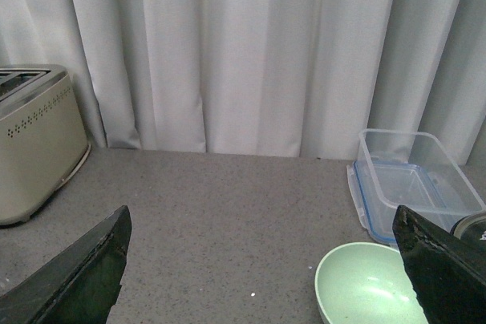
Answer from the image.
From the fingertips, how far forward (along the gripper axis) is the green bowl at (x=369, y=289)? [centimetres]
16.4 cm
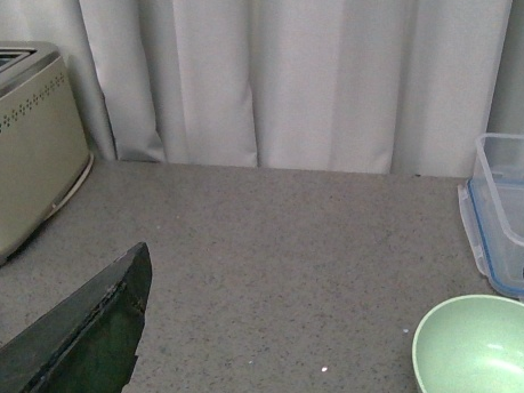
From the fingertips, how far forward (along the gripper axis) is the green bowl at (x=491, y=367)? [centimetres]
16.1 cm
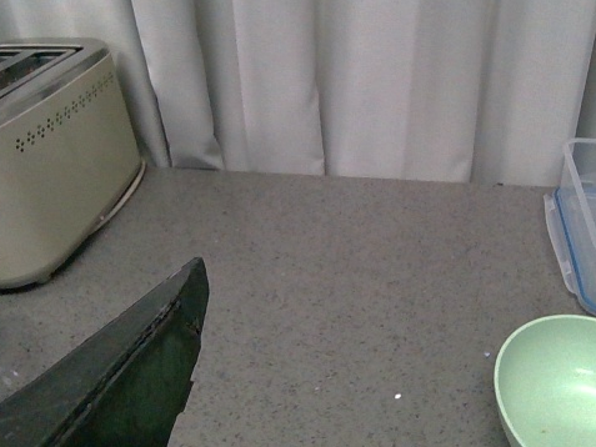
From the fingertips, how far forward (along the gripper axis) is the green bowl at (x=580, y=391)? [centimetres]
16.3 cm
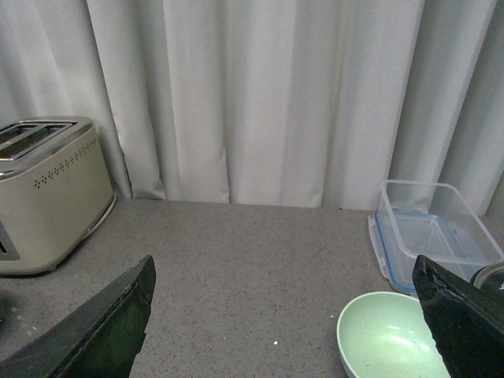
From the fingertips, how far forward (along the gripper axis) is the green bowl at (x=386, y=341)? [centimetres]
16.0 cm
